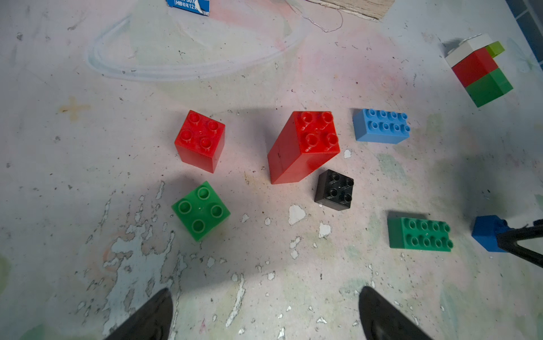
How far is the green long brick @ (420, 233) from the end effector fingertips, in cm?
I estimate 20.6 cm.
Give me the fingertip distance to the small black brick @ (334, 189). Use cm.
approx 12.7 cm
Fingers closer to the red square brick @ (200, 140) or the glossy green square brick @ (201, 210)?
Nearer: the glossy green square brick
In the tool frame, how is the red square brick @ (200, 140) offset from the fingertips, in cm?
Measured from the fingertips in gripper coordinates, the red square brick @ (200, 140) lies 5.4 cm to the left, 4.5 cm up and 9.2 cm forward.
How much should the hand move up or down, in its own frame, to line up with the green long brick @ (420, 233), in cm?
The TCP, moving up or down in the tool frame to center on the green long brick @ (420, 233), needs to go 5.4 cm down.
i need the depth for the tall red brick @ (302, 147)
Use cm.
Looks like 13.2 cm.
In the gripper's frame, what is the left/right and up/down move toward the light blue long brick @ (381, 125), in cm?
The sideways and vertical offset from the gripper's axis to the light blue long brick @ (381, 125) is 13.9 cm to the right and 4.1 cm up.
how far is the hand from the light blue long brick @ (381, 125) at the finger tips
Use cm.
Distance is 22.1 cm.
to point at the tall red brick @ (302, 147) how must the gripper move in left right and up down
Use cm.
Jog 2.6 cm to the right and 4.8 cm up.
